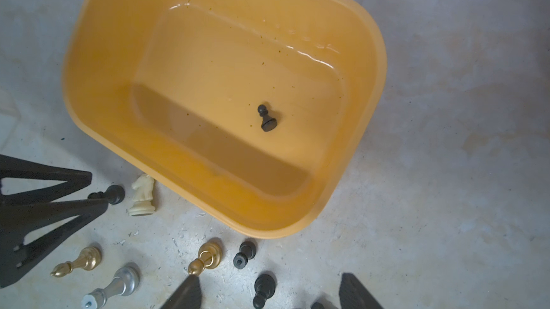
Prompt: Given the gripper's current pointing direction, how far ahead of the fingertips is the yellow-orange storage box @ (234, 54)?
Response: Still 0.175 meters.

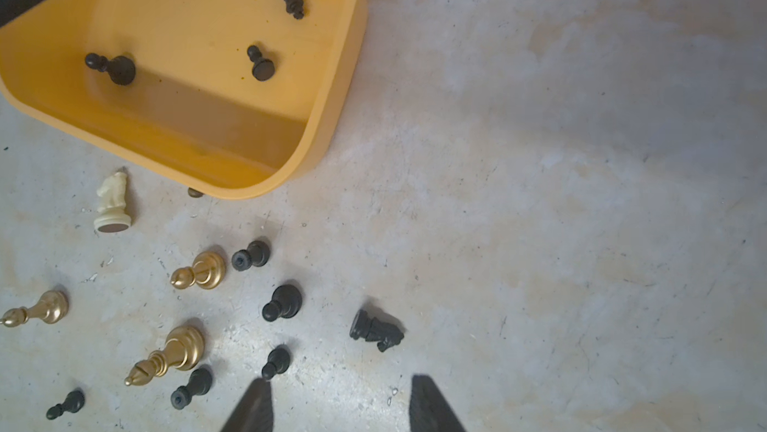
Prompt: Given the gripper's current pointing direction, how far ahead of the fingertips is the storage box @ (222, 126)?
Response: Still 0.190 meters.

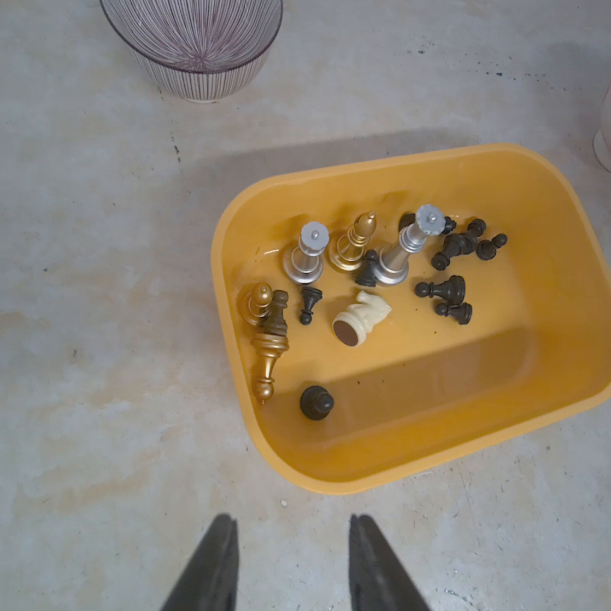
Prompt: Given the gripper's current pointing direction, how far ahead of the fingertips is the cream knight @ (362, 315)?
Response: Still 0.158 meters.

